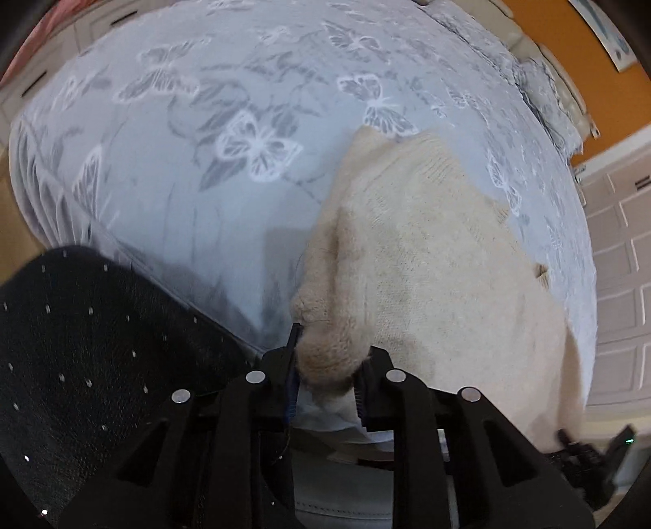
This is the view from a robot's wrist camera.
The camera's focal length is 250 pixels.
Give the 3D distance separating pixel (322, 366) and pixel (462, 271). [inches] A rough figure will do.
Measured in 3D, the distance from pixel (322, 366) to pixel (462, 271) is 7 inches.

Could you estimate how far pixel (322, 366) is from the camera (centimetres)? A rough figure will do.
The depth of pixel (322, 366) is 8 centimetres.

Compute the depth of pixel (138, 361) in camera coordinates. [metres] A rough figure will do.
The estimated depth of pixel (138, 361) from the camera is 0.08 metres.

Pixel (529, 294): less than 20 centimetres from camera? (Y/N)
N

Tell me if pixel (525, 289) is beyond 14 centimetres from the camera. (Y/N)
Y

